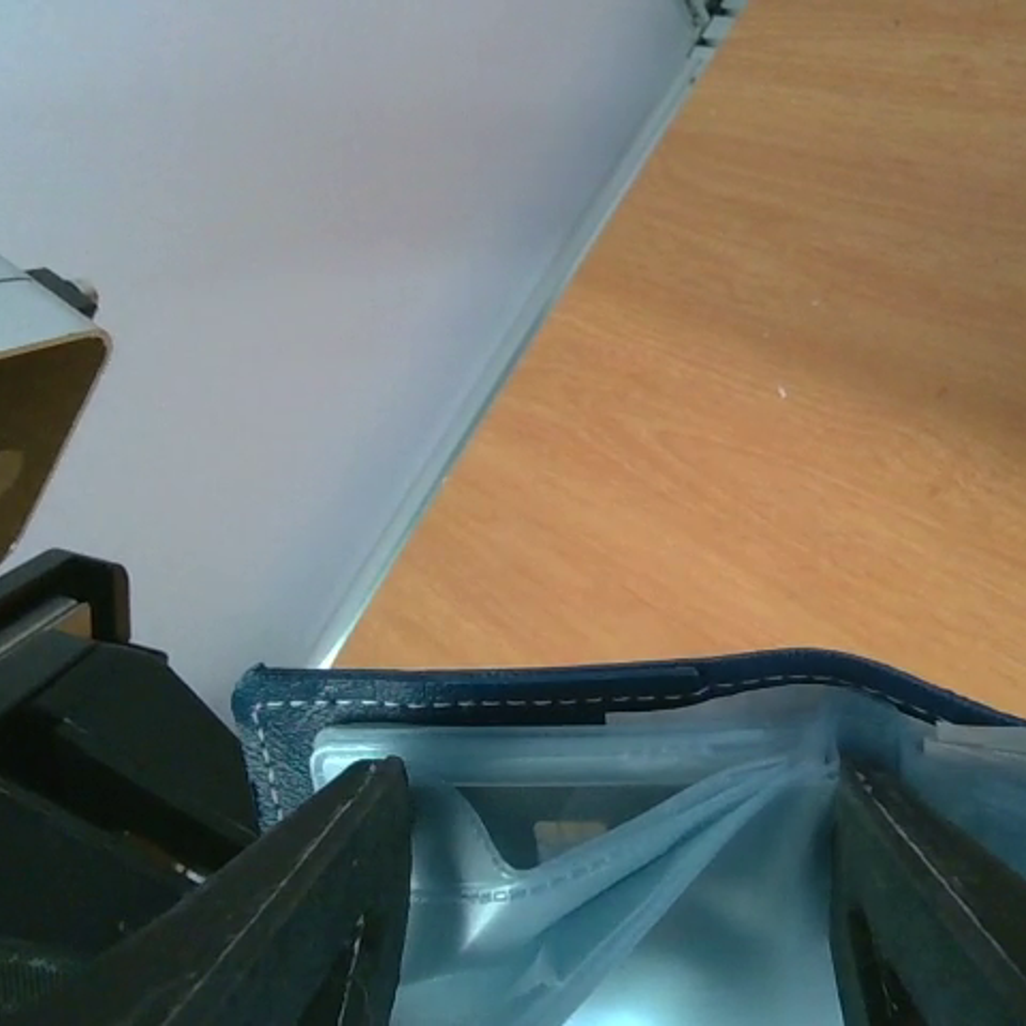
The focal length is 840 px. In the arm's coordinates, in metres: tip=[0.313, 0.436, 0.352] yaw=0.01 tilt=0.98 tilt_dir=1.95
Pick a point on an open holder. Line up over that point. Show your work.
Open holder: at (682, 682)
Going straight down, the gripper lands at: (615, 804)
Gap right in the picture ≈ 0.010 m
Gap up in the picture ≈ 0.012 m
Picture right, in the arm's axes = (cos(yaw), sin(yaw)) = (cos(0.01), sin(0.01)) = (1.000, 0.010)
Picture up, in the arm's axes = (-sin(yaw), cos(yaw)) = (-0.010, 1.000)
Move = gap right × picture right + gap up × picture up = 0.010 × (1.000, 0.010) + 0.012 × (-0.010, 1.000) = (0.010, 0.012) m
New position = tip + move = (0.313, 0.436) + (0.010, 0.012) = (0.323, 0.448) m
Distance to move = √(0.010² + 0.012²) = 0.016 m
Lined up already (within 0.02 m)? 0.016 < 0.02, so yes
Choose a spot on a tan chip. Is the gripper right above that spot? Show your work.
Tan chip: at (567, 834)
Going straight down, the gripper lands at: (615, 804)
Gap right in the picture ≈ -0.007 m
Gap up in the picture ≈ -0.003 m
Picture right, in the arm's axes = (cos(yaw), sin(yaw)) = (cos(0.01), sin(0.01)) = (1.000, 0.010)
Picture up, in the arm's axes = (-sin(yaw), cos(yaw)) = (-0.010, 1.000)
Move = gap right × picture right + gap up × picture up = -0.007 × (1.000, 0.010) + (-0.003) × (-0.010, 1.000) = (-0.007, -0.003) m
New position = tip + move = (0.313, 0.436) + (-0.007, -0.003) = (0.306, 0.433) m
Distance to move = √((-0.007)² + (-0.003)²) = 0.008 m
Lined up (within 0.02 m)? 0.008 < 0.02, so yes
